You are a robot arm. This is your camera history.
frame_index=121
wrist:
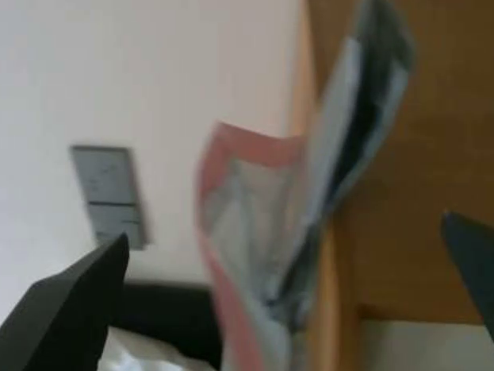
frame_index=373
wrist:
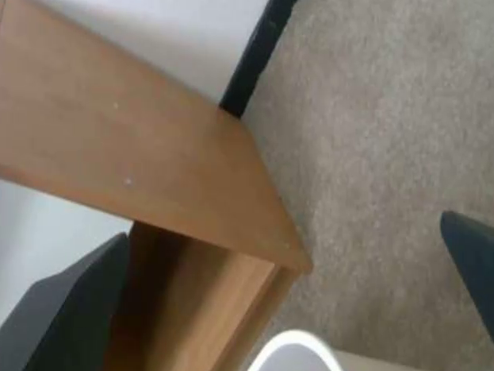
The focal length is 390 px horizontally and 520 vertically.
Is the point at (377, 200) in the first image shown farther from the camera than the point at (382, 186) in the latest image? no
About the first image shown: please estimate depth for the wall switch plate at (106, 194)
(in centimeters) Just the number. 63.7
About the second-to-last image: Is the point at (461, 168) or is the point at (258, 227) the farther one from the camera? point at (258, 227)
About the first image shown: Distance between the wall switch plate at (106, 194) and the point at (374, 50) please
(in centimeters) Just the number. 53.7
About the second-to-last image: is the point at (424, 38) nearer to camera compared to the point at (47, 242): yes
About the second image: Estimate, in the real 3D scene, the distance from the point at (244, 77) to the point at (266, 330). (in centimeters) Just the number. 39.0
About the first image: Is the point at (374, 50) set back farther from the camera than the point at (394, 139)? no
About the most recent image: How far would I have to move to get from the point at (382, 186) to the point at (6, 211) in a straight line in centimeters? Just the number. 45.2
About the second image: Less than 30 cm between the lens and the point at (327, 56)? no
